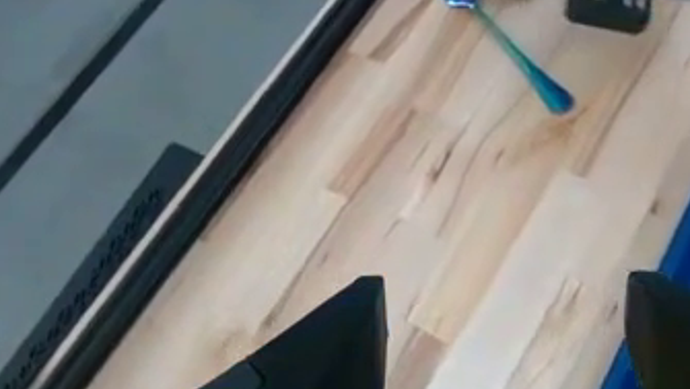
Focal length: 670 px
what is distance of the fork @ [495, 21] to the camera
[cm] about 54.9 centimetres
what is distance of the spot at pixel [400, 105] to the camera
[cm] about 54.7 centimetres
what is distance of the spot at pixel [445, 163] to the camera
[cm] about 50.7 centimetres
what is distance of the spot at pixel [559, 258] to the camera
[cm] about 44.1 centimetres
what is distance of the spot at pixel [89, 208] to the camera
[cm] about 185.3 centimetres
